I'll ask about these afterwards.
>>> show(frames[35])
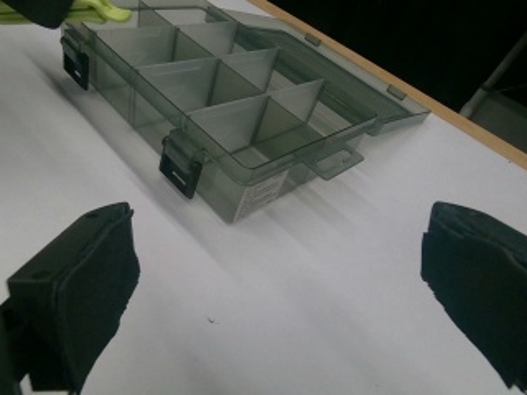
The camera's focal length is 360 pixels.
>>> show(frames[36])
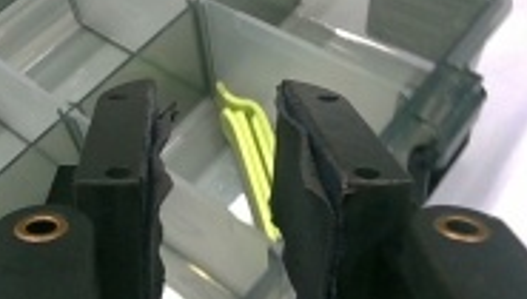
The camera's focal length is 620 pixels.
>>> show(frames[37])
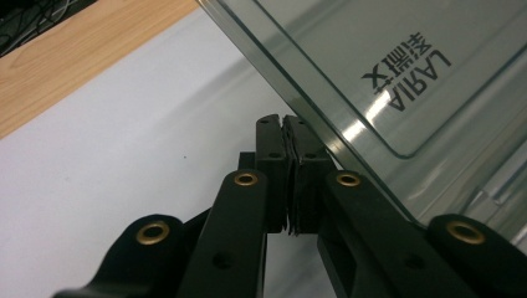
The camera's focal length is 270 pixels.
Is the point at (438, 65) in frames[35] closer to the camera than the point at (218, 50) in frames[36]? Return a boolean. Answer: false
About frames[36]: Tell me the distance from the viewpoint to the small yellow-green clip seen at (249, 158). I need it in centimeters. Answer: 17.1 cm
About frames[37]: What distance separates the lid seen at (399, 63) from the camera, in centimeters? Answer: 11.1 cm
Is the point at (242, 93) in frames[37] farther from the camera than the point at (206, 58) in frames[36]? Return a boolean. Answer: false
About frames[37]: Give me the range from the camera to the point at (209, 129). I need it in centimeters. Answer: 12.4 cm
